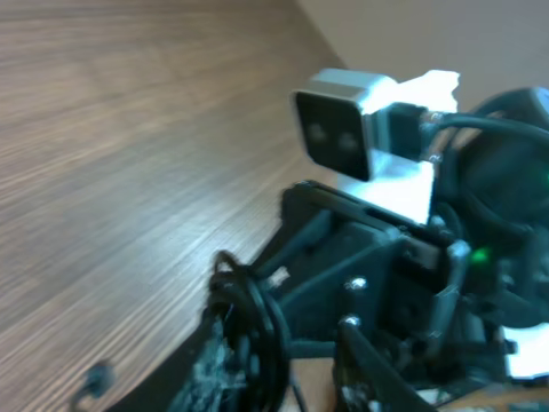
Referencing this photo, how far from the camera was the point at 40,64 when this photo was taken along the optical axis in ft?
1.15

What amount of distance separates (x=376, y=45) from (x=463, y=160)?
2.254ft

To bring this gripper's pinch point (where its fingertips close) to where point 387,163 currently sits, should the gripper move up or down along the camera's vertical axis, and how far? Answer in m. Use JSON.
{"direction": "up", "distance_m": 0.053}

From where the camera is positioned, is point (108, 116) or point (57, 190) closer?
point (57, 190)

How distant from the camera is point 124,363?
0.29 m

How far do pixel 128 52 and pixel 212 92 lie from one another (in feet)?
0.36

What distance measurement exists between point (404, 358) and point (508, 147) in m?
0.10

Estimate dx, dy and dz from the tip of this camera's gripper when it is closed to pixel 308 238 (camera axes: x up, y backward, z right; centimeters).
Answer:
(2.1, -5.2, 1.2)

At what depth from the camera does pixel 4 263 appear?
0.27 metres

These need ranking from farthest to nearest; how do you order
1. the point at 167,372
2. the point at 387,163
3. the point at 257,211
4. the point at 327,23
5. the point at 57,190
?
the point at 327,23, the point at 257,211, the point at 57,190, the point at 387,163, the point at 167,372

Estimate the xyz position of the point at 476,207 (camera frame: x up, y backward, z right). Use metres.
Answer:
(-0.001, -0.174, 0.097)

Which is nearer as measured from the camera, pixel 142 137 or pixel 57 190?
pixel 57 190

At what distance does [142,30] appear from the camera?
458 millimetres

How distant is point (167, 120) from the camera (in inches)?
16.57

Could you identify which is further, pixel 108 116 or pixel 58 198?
pixel 108 116

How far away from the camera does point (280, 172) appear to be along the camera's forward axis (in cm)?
51.2

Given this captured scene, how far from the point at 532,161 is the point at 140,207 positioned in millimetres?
309

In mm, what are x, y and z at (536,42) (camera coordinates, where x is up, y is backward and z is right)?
(290, -642, 467)

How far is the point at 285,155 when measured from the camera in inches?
21.07

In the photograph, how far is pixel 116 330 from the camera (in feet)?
0.96

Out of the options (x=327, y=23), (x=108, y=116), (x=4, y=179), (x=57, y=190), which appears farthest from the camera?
(x=327, y=23)

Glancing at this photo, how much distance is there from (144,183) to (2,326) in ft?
0.54

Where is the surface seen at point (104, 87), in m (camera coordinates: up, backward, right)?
(0.122, -0.386, -0.175)

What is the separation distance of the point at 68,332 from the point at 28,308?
32 millimetres

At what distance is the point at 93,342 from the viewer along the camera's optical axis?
0.28 metres

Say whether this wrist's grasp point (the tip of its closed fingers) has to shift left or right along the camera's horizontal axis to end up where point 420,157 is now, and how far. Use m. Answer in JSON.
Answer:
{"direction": "right", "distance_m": 0.062}

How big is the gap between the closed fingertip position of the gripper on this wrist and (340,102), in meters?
0.10
